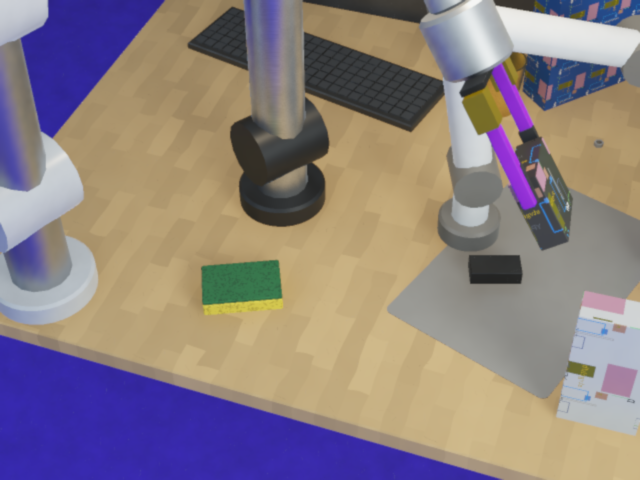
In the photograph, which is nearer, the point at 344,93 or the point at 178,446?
the point at 344,93

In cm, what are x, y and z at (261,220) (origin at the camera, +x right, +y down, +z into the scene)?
(-8.3, -2.8, 156.8)

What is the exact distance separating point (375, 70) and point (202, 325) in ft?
1.905

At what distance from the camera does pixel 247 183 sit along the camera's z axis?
1587 millimetres

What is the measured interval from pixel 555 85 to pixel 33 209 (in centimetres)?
83.4

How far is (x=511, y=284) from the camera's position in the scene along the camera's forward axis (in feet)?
4.874

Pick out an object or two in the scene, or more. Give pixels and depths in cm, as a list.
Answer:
- box [495, 269]: 147.6 cm

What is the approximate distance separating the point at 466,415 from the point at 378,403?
0.353 feet

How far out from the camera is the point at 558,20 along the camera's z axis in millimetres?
1357

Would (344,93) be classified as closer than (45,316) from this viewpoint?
No

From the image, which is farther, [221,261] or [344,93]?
[344,93]

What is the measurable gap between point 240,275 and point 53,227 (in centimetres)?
25.1

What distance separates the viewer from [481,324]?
143.7 cm

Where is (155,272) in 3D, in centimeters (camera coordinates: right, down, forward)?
(-22.5, 4.5, 151.5)

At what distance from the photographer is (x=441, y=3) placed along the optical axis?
3.285 feet

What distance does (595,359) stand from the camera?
124.1cm

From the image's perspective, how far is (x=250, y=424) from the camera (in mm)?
2213

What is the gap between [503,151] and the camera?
3.298 feet
